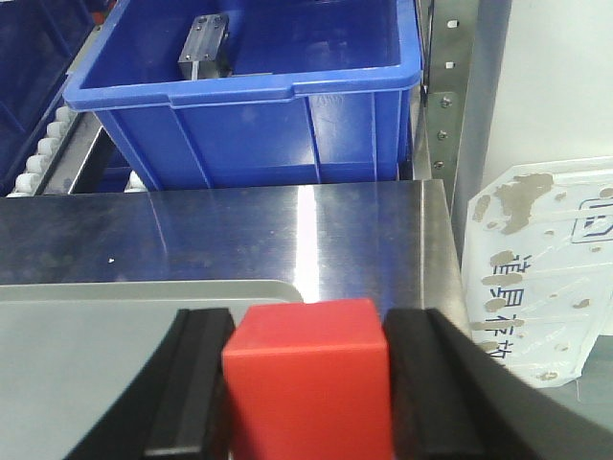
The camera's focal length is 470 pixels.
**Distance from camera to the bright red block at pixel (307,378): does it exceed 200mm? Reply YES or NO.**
NO

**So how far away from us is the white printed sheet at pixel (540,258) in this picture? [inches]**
35.3in

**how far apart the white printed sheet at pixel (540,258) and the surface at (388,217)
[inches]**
21.0in

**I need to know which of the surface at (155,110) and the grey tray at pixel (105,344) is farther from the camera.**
the surface at (155,110)

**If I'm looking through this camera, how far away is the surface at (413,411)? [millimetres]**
78mm

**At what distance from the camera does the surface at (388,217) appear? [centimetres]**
49.9cm

